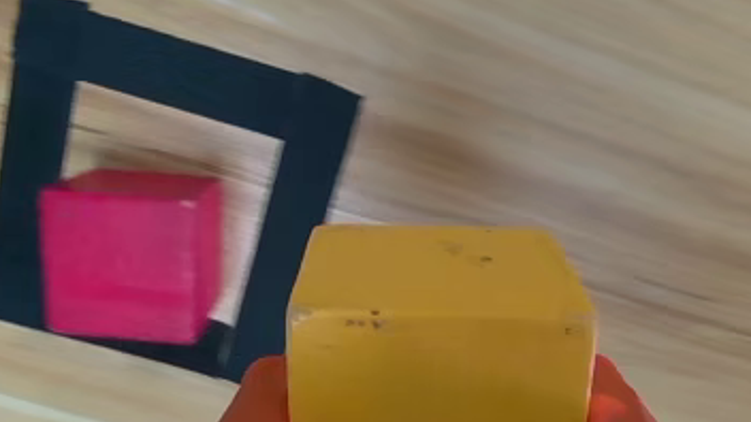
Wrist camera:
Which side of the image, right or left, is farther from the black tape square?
Right

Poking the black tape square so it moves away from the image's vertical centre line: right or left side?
Right

